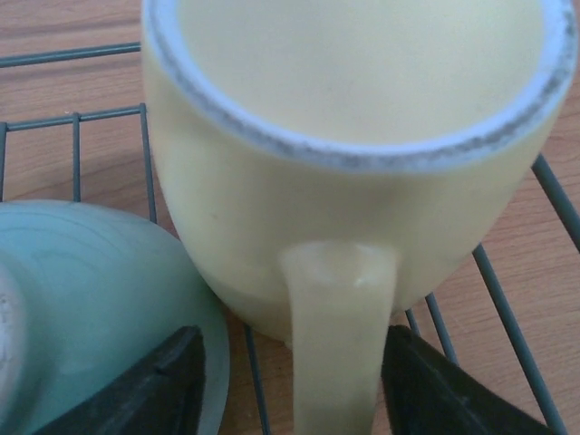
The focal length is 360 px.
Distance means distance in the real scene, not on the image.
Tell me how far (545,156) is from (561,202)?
0.028 meters

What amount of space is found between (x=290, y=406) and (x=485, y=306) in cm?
9.3

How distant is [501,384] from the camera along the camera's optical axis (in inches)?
5.49

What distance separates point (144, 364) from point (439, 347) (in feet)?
0.395

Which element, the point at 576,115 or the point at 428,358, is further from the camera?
the point at 576,115

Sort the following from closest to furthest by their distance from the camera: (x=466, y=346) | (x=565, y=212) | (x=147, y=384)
(x=147, y=384) < (x=466, y=346) < (x=565, y=212)

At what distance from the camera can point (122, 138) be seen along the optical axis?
185mm

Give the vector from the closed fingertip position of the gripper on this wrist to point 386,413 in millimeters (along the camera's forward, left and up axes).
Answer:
(38, -36, -39)

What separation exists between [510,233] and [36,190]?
0.229 meters

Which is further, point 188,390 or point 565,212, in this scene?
point 565,212

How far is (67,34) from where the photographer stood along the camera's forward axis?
0.713ft

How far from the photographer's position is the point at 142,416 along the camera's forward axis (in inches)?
2.37

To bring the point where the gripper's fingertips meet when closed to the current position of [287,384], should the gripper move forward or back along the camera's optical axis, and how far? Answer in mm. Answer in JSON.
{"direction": "forward", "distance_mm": 42}

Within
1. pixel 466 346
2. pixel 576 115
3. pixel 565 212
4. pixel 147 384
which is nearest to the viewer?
pixel 147 384

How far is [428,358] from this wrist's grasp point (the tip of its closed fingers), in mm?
37

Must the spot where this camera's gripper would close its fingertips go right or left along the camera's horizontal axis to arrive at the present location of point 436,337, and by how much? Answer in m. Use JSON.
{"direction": "right", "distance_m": 0.061}

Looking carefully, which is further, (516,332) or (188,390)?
(516,332)

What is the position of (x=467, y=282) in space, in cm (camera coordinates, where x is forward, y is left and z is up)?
(15.7, -8.0, -2.8)

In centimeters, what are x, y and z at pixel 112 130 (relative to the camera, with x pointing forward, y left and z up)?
(18.7, 9.2, 4.6)

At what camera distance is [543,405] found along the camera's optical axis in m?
0.136

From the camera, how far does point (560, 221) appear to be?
0.563 ft

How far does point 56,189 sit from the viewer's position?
17.0cm

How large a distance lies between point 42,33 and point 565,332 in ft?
1.059

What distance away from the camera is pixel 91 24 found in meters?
0.222

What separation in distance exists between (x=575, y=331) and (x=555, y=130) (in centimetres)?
11.1

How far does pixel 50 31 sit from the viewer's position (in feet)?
0.717

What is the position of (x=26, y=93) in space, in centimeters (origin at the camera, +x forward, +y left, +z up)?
(19.6, 14.6, 7.0)
